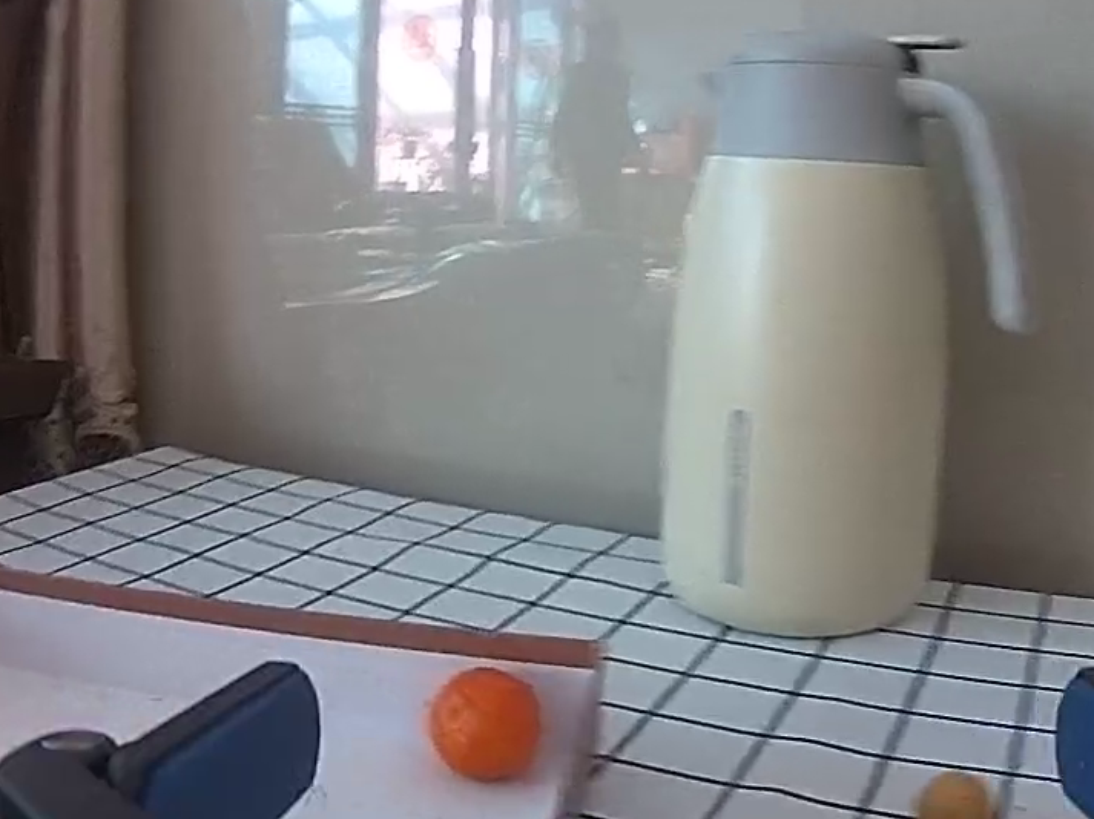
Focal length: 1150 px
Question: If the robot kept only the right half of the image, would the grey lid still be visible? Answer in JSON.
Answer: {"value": "yes"}

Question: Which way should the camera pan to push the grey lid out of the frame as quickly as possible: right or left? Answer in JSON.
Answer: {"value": "left"}

